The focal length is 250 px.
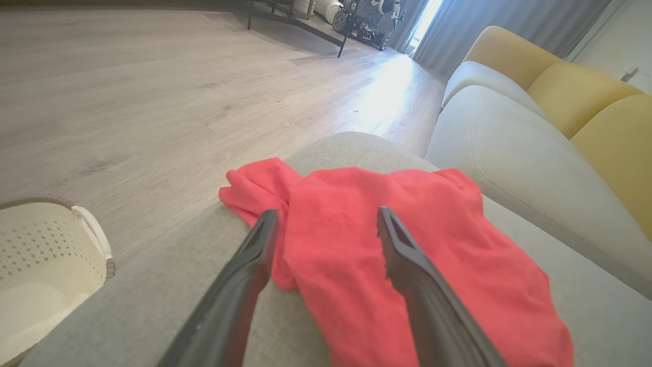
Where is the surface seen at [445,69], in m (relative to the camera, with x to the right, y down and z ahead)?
(1.530, -1.600, 3.129)

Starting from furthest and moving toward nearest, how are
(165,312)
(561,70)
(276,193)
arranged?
(561,70), (276,193), (165,312)

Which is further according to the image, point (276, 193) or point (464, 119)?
point (464, 119)

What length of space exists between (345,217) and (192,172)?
26.30 inches

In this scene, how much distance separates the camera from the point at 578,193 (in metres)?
0.56

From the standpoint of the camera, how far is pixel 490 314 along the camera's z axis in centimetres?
13.7

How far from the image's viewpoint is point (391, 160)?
1.159 feet

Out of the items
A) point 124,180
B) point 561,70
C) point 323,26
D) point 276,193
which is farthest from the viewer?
point 323,26

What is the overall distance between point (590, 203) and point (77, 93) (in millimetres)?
1472

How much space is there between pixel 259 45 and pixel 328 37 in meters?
0.67

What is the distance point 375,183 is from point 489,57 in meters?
2.83

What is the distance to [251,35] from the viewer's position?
1.67 meters

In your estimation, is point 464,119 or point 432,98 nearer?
point 464,119

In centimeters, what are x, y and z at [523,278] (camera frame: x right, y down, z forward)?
(12.9, 5.5, 15.8)

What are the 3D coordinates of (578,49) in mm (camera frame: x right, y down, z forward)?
(2542, -1464, 2341)

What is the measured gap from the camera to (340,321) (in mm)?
132

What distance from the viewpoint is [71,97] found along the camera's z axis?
73.4cm

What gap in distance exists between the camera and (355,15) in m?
2.75

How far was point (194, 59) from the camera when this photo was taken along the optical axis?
1164mm

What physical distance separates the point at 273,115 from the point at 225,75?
352 millimetres

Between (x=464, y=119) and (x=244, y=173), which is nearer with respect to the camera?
(x=244, y=173)

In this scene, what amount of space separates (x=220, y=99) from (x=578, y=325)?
1149 mm

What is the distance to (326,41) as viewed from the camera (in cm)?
226.3
